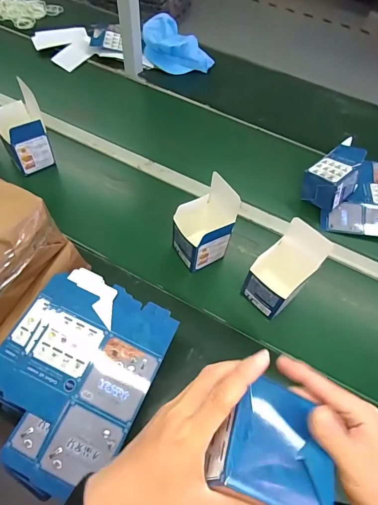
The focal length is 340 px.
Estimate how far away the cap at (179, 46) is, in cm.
103.0
